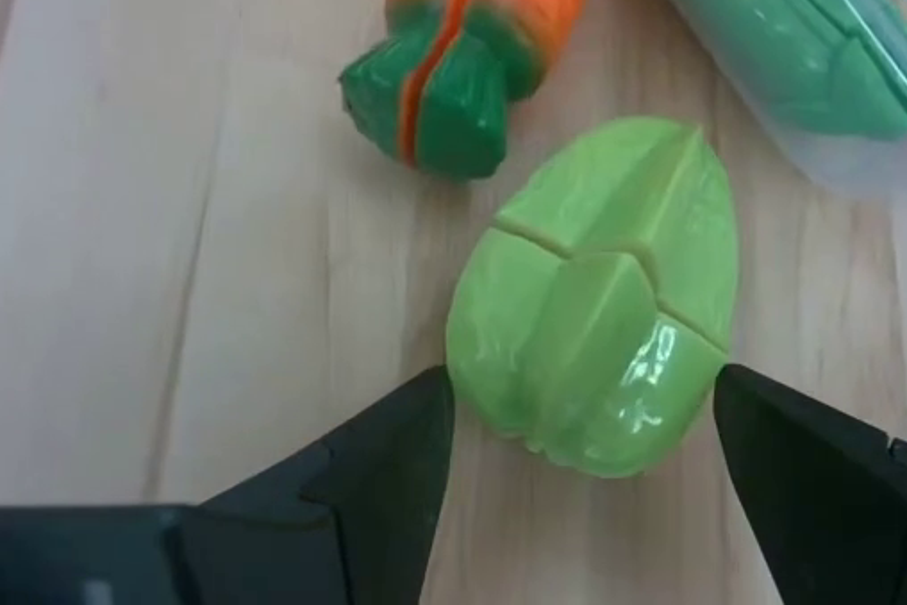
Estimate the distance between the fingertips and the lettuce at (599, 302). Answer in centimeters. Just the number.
2
